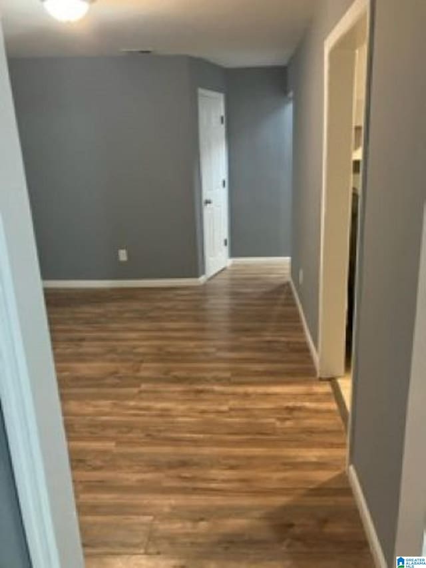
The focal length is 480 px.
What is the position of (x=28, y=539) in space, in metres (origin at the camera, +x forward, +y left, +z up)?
(1.02, 0.39, -0.55)

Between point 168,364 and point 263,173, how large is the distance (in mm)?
3190

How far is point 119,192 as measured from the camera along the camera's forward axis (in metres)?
4.96

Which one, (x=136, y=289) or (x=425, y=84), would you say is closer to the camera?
(x=425, y=84)

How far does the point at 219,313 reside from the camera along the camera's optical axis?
14.4 ft

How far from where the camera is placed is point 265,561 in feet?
5.88

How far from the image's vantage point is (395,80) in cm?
143

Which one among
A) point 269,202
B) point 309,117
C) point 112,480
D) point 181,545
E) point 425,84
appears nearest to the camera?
point 425,84

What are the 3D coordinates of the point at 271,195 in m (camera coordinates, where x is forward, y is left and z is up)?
(5.85, -0.71, 1.08)

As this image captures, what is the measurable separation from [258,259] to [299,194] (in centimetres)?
193

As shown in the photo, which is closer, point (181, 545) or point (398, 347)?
point (398, 347)

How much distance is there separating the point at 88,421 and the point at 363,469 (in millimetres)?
1532

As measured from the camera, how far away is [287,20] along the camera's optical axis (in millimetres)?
3293

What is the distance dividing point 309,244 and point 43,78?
3125 mm

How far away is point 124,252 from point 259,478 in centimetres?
339

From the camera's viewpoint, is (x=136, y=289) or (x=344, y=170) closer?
(x=344, y=170)

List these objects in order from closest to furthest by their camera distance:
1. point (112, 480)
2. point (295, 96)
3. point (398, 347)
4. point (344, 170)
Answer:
point (398, 347) < point (112, 480) < point (344, 170) < point (295, 96)

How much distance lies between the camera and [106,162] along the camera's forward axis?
4.90 meters

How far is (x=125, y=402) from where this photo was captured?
2.91 m

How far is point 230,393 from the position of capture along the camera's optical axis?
9.75 feet

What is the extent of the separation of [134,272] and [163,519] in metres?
3.46

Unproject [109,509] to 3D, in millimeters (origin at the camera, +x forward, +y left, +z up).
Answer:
(2066, 446, -972)

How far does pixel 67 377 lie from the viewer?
3.25 meters
